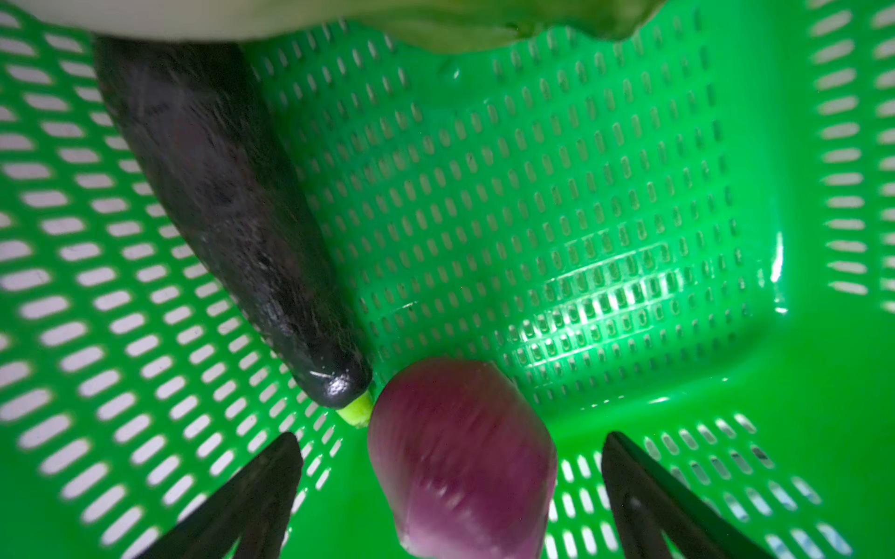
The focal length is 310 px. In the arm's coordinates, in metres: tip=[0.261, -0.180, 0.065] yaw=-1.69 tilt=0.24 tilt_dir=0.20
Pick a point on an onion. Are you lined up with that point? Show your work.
Onion: pixel (461, 445)
Where the gripper would land: (447, 455)
Offset right in the image ≈ 0.004 m
Offset up in the image ≈ 0.002 m
Image right, in the arm's axes = (cos(yaw), sin(yaw)) = (cos(-1.69), sin(-1.69)) = (-0.119, -0.993)
Image up, in the arm's axes = (-sin(yaw), cos(yaw)) = (0.993, -0.119)
Move = offset right · image right + offset up · image up = 0.004 · (-0.119, -0.993) + 0.002 · (0.993, -0.119) = (0.002, -0.004) m
Goal = tip + move = (0.261, -0.180) + (0.002, -0.004) = (0.263, -0.184) m
Length of the move = √(0.002² + (-0.004)²) = 0.004 m
Lined up (within 0.02 m)? 0.004 < 0.02, so yes
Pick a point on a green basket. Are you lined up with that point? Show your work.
Green basket: pixel (601, 216)
Where the gripper would land: (447, 455)
Offset right in the image ≈ 0.058 m
Offset up in the image ≈ 0.063 m
Image right, in the arm's axes = (cos(yaw), sin(yaw)) = (cos(-1.69), sin(-1.69)) = (-0.119, -0.993)
Image up, in the arm's axes = (-sin(yaw), cos(yaw)) = (0.993, -0.119)
Move = offset right · image right + offset up · image up = 0.058 · (-0.119, -0.993) + 0.063 · (0.993, -0.119) = (0.056, -0.065) m
Goal = tip + move = (0.261, -0.180) + (0.056, -0.065) = (0.317, -0.245) m
Length of the move = √(0.056² + (-0.065)²) = 0.086 m
Lined up (within 0.02 m)? 0.086 ≥ 0.02, so no
